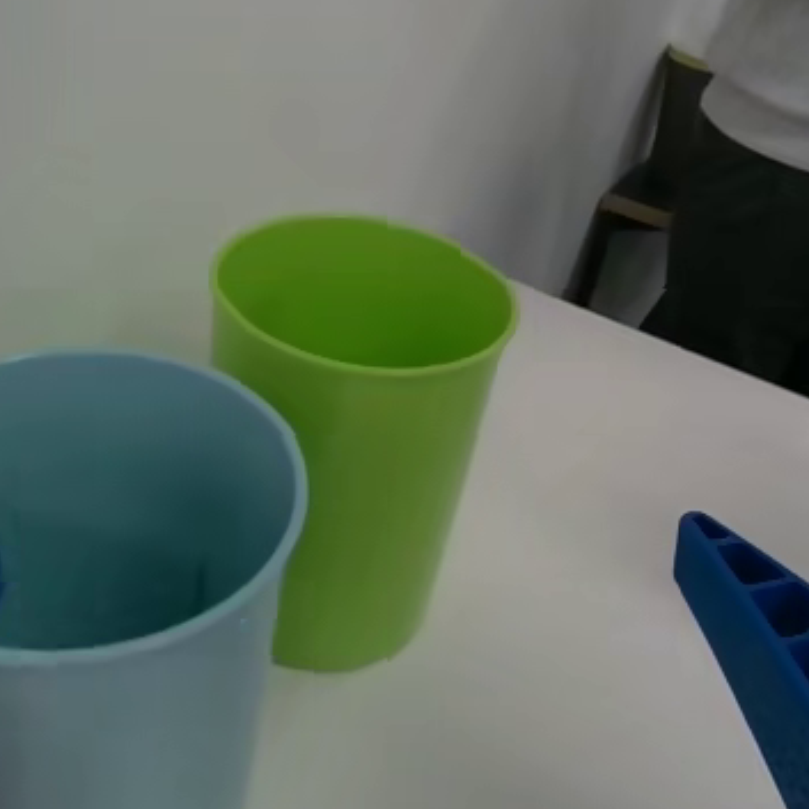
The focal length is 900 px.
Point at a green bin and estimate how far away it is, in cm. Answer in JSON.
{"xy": [360, 413], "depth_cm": 42.5}
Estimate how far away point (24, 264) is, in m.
0.502
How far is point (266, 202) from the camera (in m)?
0.682
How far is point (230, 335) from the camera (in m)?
0.439
